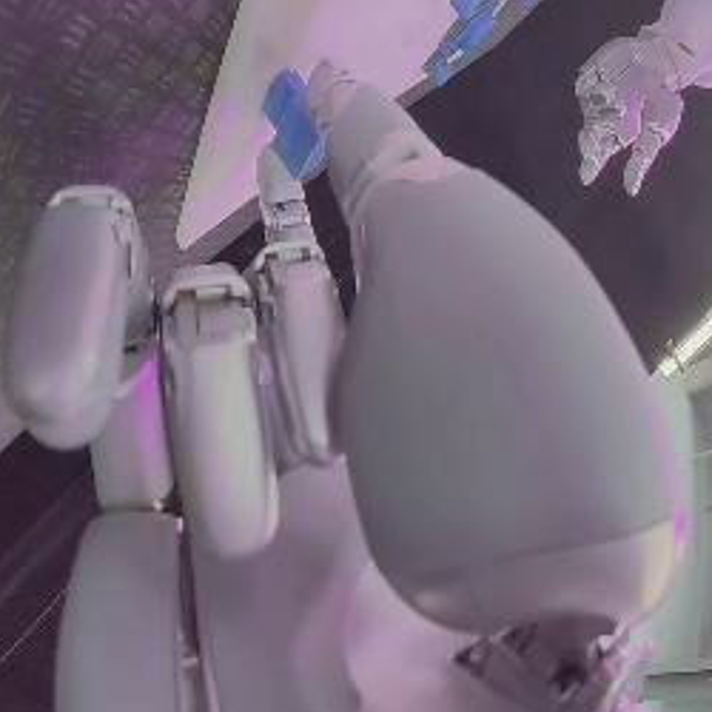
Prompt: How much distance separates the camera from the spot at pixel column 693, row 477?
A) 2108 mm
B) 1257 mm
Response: A

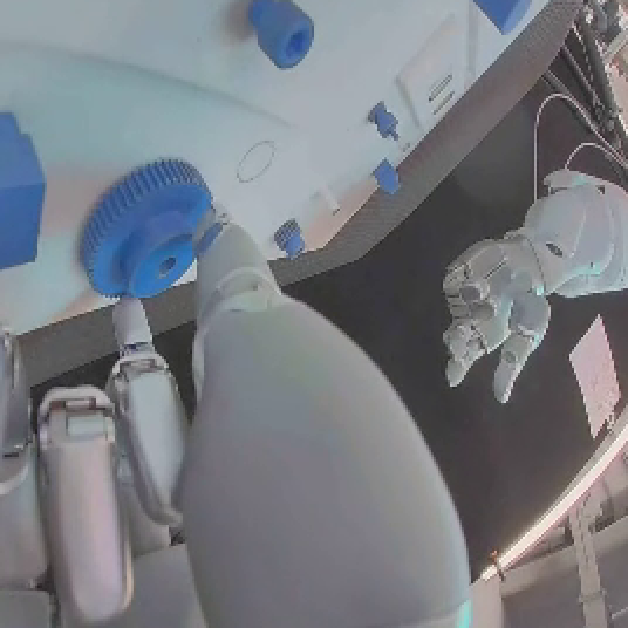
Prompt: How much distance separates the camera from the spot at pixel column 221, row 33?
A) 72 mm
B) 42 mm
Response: A

